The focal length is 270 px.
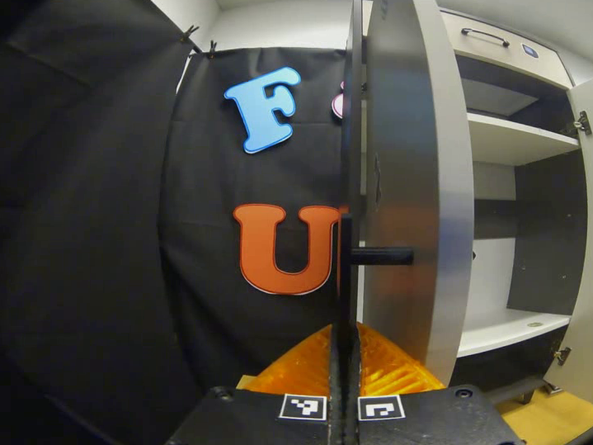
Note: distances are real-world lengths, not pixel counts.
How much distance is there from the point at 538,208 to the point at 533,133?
0.284 meters

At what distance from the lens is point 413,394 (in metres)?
0.063

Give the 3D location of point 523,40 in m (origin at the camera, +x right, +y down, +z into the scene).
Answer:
(0.383, -0.383, 0.223)

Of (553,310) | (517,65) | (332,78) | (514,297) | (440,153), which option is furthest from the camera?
(332,78)

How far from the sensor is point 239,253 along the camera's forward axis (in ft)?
2.426

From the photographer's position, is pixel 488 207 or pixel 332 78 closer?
pixel 488 207

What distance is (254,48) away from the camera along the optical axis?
750mm

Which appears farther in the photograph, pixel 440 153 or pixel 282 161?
pixel 282 161

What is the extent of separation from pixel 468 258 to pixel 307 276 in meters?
0.632

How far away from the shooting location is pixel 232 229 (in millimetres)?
740

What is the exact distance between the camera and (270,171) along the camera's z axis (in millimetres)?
727

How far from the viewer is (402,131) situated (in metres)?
0.157

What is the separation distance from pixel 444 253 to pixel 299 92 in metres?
0.750

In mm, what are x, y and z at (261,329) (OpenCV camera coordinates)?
(-121, 365, 744)

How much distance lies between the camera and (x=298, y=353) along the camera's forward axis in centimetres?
10.9

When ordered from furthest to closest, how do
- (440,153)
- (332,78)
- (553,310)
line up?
(332,78)
(553,310)
(440,153)

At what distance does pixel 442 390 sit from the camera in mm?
61

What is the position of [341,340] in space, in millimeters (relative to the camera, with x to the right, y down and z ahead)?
(19, 66, 117)

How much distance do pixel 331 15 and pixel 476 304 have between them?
122.8 cm

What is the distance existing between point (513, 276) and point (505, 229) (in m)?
0.155

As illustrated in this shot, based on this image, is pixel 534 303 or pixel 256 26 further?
pixel 256 26

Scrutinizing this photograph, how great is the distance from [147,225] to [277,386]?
30.06 inches

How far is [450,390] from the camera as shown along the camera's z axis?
6.0cm
